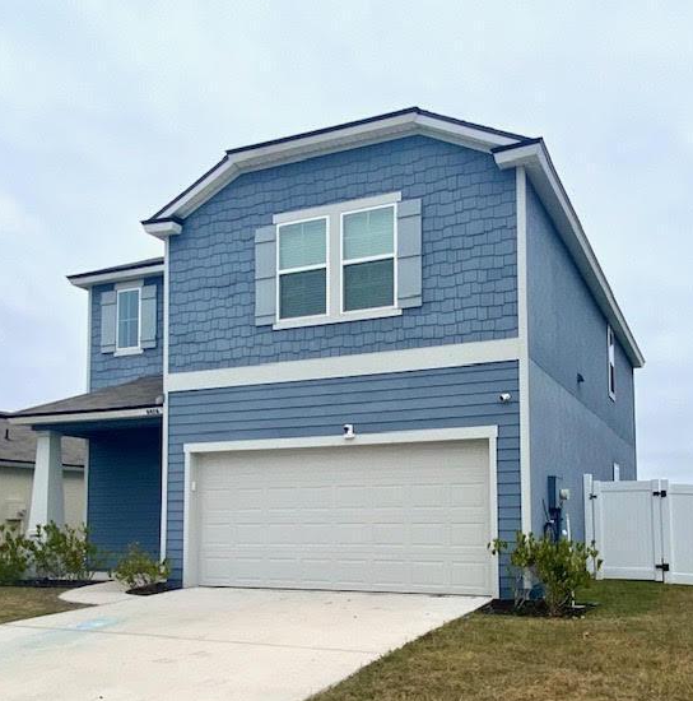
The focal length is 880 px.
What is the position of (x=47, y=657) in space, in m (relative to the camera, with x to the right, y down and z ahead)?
(-2.63, 2.70, 7.70)

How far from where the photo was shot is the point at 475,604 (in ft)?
33.2

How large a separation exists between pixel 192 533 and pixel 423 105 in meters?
6.92

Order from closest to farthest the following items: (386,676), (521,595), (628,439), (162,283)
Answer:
(386,676), (521,595), (162,283), (628,439)

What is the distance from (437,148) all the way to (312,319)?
113 inches

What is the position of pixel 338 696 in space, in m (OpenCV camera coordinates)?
(-0.06, 2.41, 6.08)

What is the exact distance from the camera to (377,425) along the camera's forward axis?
11667 mm

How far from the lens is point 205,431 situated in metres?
13.0

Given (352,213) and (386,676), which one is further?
(352,213)

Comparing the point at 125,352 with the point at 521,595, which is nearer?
the point at 521,595

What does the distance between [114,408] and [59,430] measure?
1775mm

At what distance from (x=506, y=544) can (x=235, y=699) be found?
16.6ft

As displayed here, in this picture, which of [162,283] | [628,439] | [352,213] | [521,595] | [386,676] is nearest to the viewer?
[386,676]

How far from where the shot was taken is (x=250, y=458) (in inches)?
502

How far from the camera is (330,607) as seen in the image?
10284 millimetres

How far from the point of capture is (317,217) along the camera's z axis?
12.5 metres

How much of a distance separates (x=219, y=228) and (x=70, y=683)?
8.00 meters

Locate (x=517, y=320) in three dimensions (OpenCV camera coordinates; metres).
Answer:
(2.14, -0.37, 10.93)

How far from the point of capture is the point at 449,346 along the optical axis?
37.0 ft

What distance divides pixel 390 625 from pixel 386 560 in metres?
2.64

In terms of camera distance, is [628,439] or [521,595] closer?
[521,595]

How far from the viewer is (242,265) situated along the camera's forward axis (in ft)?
42.8

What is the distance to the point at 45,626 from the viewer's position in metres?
9.38
